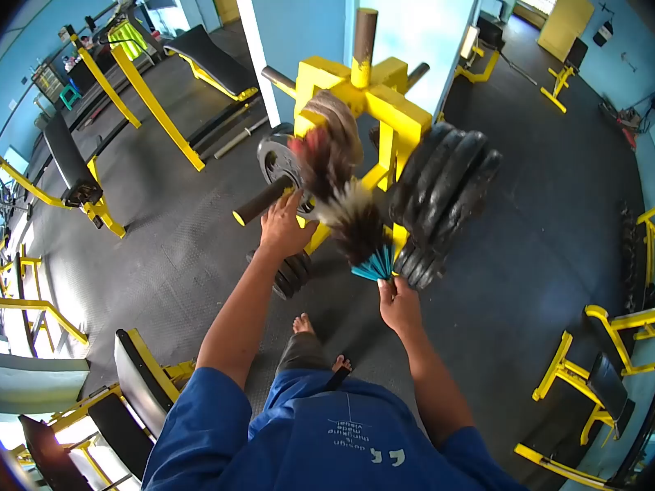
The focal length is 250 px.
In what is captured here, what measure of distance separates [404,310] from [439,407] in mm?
205

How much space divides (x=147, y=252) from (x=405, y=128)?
175.4 cm

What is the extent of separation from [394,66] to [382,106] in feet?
0.622

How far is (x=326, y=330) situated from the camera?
1255mm

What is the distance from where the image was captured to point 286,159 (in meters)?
0.565

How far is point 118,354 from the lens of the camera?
0.689 metres

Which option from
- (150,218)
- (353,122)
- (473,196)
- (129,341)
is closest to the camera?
(473,196)

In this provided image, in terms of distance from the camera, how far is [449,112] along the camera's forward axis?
73.63 inches

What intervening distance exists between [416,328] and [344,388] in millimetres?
177

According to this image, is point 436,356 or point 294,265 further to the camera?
point 294,265

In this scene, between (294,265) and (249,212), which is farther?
(294,265)

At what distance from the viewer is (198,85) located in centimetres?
191.4

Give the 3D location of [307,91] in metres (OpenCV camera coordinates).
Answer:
(-0.063, -0.461, 0.653)

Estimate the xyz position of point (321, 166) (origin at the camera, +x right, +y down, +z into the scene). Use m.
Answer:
(-0.011, -0.155, 0.477)

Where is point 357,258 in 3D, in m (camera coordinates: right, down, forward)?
(0.055, 0.024, 0.470)

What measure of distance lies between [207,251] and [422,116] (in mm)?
1370

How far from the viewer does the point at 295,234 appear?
17.29 inches

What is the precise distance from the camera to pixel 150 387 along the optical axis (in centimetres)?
61.7

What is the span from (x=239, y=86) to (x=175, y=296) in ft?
5.107

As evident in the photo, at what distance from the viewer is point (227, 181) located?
5.289 ft

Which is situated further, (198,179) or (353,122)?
(198,179)

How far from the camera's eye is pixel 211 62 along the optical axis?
155.0 centimetres

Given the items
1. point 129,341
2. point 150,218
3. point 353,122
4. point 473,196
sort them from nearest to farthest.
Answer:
point 473,196 → point 353,122 → point 129,341 → point 150,218
